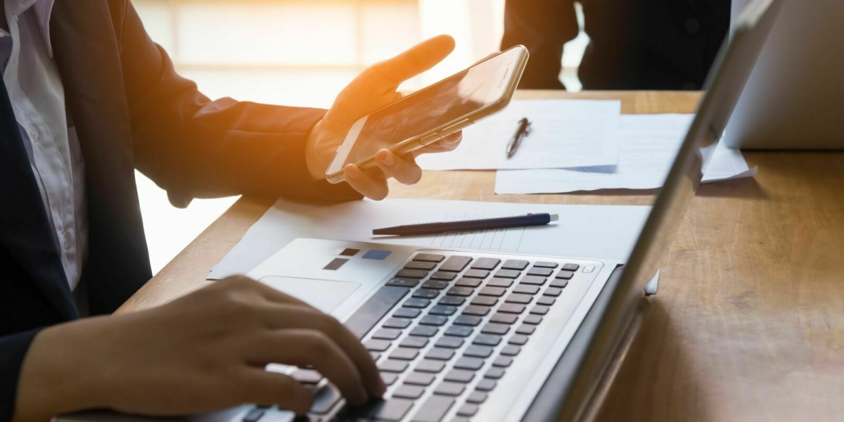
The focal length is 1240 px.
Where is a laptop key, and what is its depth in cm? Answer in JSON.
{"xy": [375, 309], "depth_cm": 73.1}
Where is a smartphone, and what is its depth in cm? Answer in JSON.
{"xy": [432, 111], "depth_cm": 89.8}
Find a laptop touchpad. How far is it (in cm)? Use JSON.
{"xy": [314, 290], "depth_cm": 77.5}
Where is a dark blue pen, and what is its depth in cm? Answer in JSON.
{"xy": [470, 224], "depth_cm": 87.9}
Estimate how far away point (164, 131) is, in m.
1.05
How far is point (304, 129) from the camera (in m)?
1.01
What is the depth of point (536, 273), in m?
0.77
